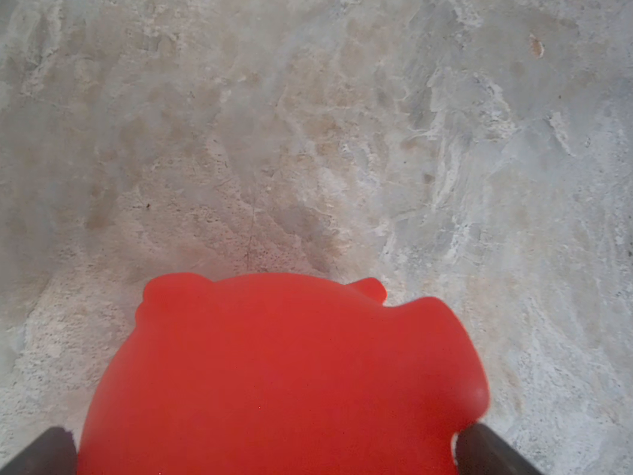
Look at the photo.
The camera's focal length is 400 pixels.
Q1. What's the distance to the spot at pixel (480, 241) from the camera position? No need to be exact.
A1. In this image, the depth of the spot at pixel (480, 241) is roughly 20 centimeters.

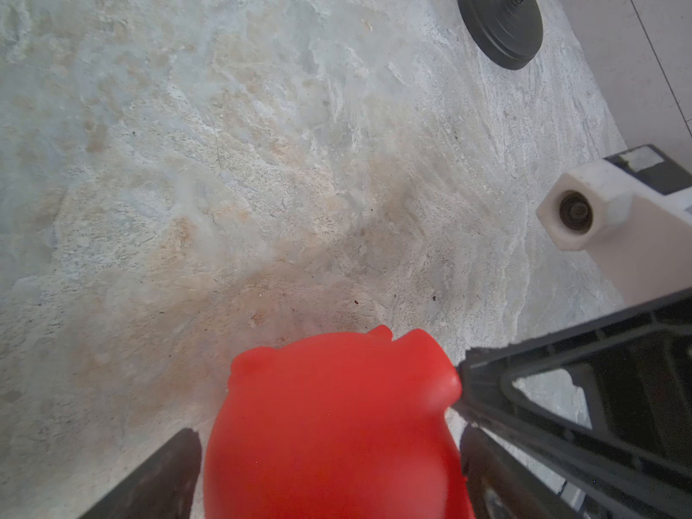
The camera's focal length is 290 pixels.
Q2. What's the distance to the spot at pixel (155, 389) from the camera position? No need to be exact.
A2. In this image, the depth of the spot at pixel (155, 389) is roughly 14 centimeters.

